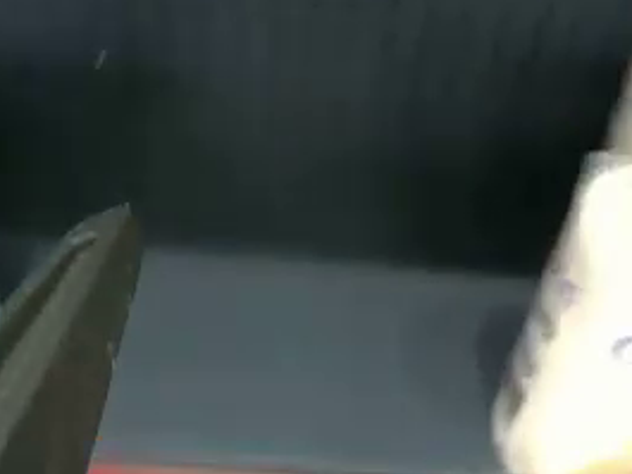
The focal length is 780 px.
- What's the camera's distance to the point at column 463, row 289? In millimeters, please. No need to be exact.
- 440mm
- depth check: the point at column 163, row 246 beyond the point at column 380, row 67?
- No
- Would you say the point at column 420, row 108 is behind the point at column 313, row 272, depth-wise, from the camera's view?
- Yes
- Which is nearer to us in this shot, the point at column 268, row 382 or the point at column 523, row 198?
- The point at column 268, row 382
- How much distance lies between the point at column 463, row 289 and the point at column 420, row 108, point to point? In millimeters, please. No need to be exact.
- 150mm
